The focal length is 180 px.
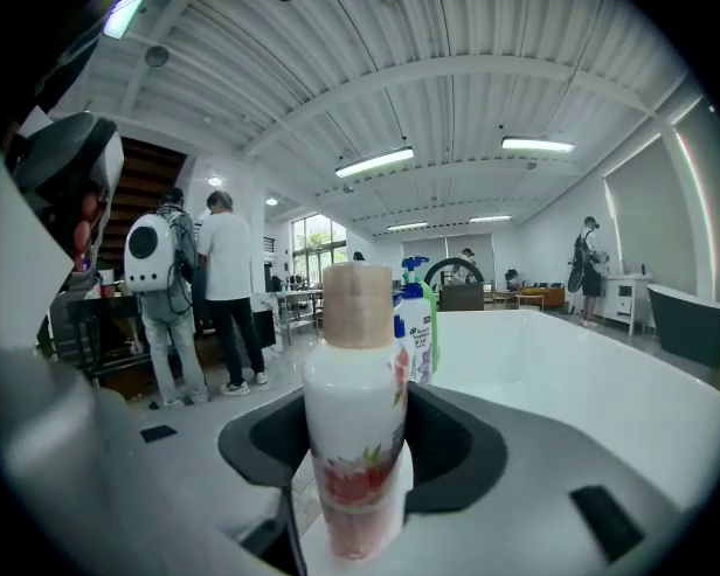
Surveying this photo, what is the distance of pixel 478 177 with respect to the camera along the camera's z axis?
104.70 inches

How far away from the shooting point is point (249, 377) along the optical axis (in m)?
1.279

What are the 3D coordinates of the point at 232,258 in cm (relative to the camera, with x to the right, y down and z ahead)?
(-90.3, -20.8, 108.0)

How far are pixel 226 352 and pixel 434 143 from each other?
3.376m

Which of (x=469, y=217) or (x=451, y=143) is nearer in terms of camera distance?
(x=451, y=143)

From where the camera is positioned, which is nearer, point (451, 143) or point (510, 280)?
point (451, 143)

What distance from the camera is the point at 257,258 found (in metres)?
2.048

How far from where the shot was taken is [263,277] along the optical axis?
2108 millimetres

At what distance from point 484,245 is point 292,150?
480.6cm

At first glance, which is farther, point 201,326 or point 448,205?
point 448,205

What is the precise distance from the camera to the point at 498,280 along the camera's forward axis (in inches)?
159.43

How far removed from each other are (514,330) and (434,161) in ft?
9.271

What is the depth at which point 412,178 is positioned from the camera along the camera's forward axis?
2730mm

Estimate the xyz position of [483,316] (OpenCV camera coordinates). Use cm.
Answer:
(77.8, 17.6, 96.8)

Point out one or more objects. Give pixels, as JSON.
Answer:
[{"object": "bottle", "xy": [355, 423]}]

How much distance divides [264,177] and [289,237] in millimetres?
2737

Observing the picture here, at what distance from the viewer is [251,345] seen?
4.044ft

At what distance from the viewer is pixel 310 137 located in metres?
1.831
